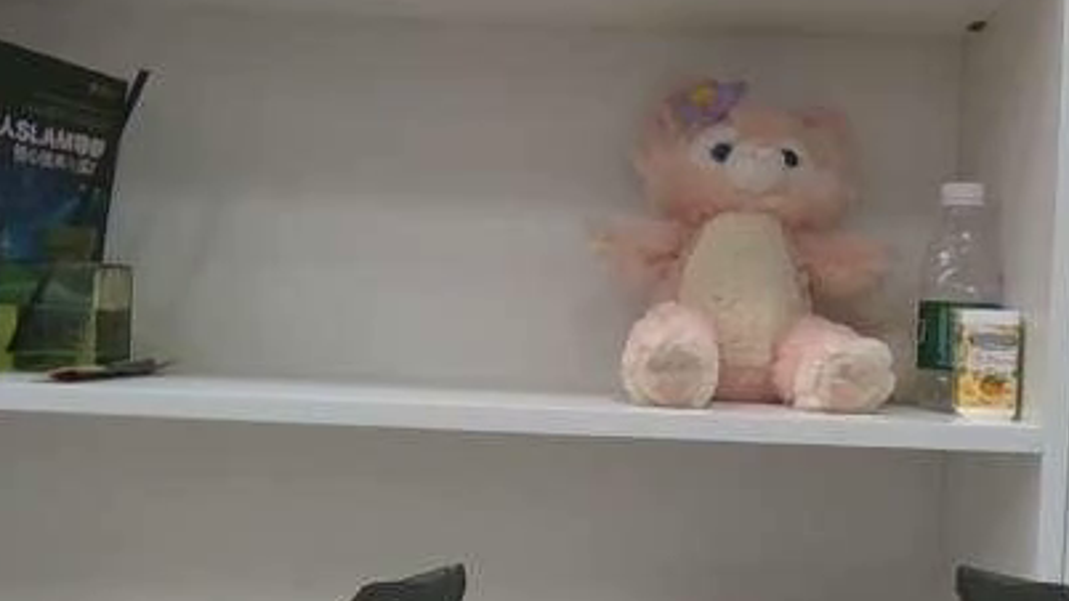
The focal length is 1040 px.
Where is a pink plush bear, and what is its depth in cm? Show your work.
Pixel: (748, 187)
Endpoints: (613, 259), (865, 240)
Size in the image = √((865 − 613)² + (259 − 240)²) = 253 px
Real size ≈ 20.5 cm
Depth = focal length × real size ÷ size in the image = 1040 × 20.5 ÷ 253 = 84.3 cm
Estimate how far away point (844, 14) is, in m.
0.873
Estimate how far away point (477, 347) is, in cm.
94.9
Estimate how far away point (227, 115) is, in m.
0.940
